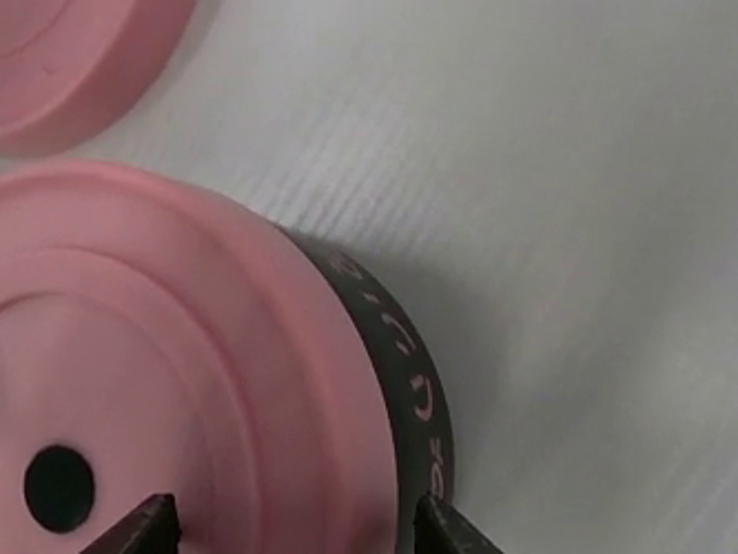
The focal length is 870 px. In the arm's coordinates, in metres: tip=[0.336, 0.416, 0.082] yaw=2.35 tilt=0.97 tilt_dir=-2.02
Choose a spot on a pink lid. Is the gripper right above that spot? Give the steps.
Pink lid: pixel (207, 360)
Spot straight below the gripper: (292, 508)
Error right in the picture ≈ -0.010 m
Error up in the picture ≈ 0.025 m
Picture right, in the arm's axes = (cos(yaw), sin(yaw)) = (cos(2.35), sin(2.35)) = (-0.703, 0.711)
Picture up, in the arm's axes = (-sin(yaw), cos(yaw)) = (-0.711, -0.703)
Move = error right · picture right + error up · picture up = -0.010 · (-0.703, 0.711) + 0.025 · (-0.711, -0.703) = (-0.011, -0.025) m
Goal = tip + move = (0.336, 0.416) + (-0.011, -0.025) = (0.325, 0.391) m
Distance to move = √((-0.011)² + (-0.025)²) = 0.027 m
Lined up (within 0.02 m)? 0.027 ≥ 0.02, so no
